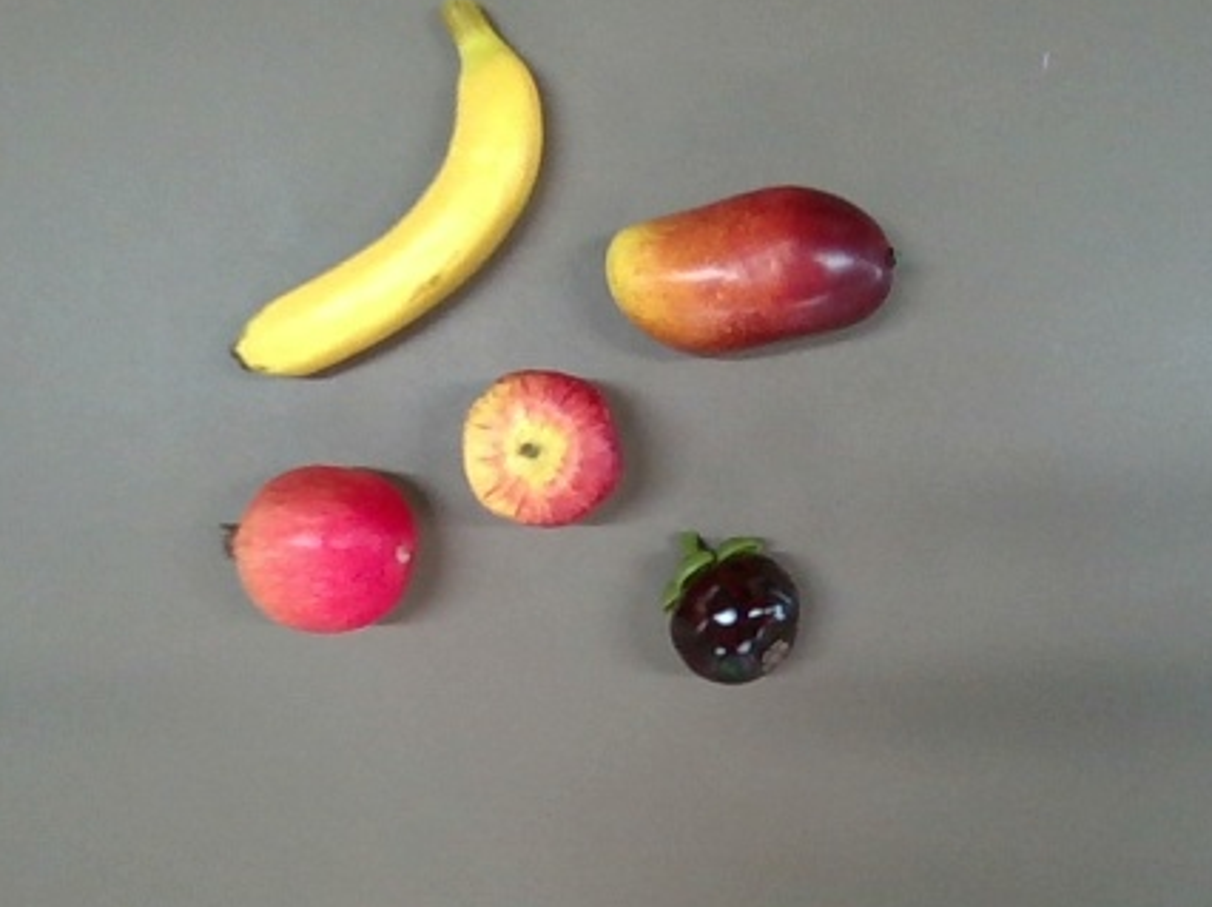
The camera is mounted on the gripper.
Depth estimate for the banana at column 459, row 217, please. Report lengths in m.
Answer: 0.473
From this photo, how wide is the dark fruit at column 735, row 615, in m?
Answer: 0.057
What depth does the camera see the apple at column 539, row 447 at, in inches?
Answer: 18.2
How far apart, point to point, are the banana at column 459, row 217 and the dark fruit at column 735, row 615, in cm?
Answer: 20.9
